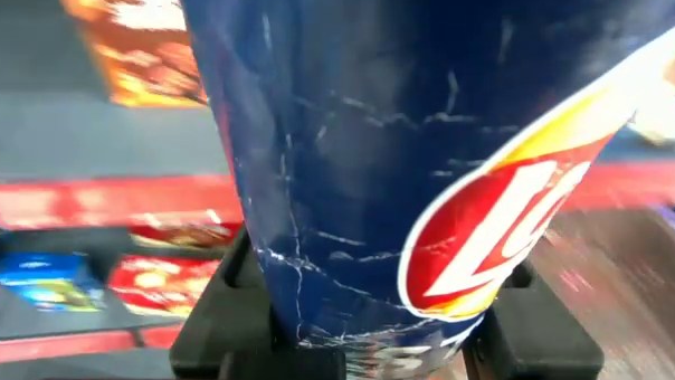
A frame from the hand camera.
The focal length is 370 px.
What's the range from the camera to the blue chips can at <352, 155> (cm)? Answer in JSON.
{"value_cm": 4.5}
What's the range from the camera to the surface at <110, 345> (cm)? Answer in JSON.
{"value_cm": 59.6}
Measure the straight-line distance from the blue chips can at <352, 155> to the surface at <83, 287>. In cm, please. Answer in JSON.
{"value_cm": 66.9}
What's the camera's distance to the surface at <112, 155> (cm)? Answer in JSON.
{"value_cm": 34.4}
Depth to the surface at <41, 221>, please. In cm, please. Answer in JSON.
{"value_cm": 31.9}
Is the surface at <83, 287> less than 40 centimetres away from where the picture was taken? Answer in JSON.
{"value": false}
